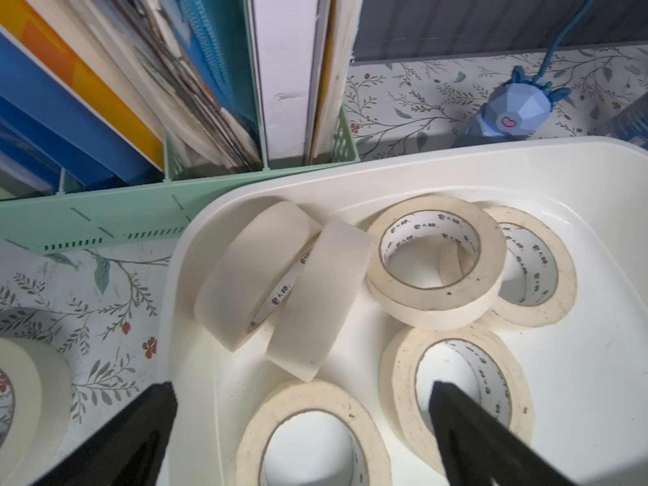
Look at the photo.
**Question:** distance from camera to the neighbour seen at 435,261?
a) 204 mm
b) 309 mm
**Answer:** b)

**Question:** Need the farther of the spot at 364,80 and the spot at 614,184 from the camera.
a) the spot at 364,80
b) the spot at 614,184
**Answer:** a)

**Question:** closest to cam between the spot at 485,193 and the spot at 131,301?
a) the spot at 131,301
b) the spot at 485,193
**Answer:** a)

